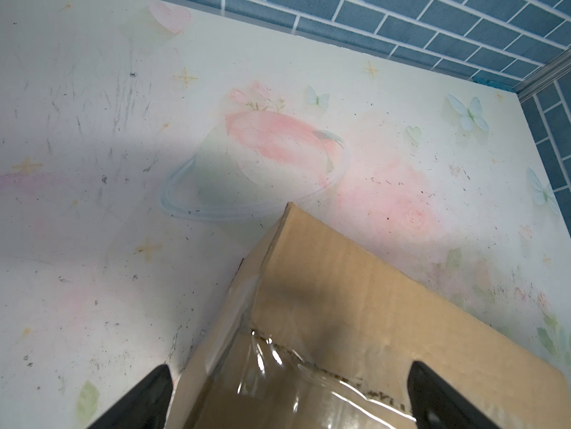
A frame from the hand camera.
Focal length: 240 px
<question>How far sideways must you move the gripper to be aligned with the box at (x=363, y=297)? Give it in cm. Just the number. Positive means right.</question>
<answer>4.1</answer>
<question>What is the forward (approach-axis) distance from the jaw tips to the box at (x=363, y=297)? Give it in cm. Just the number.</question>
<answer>3.9</answer>
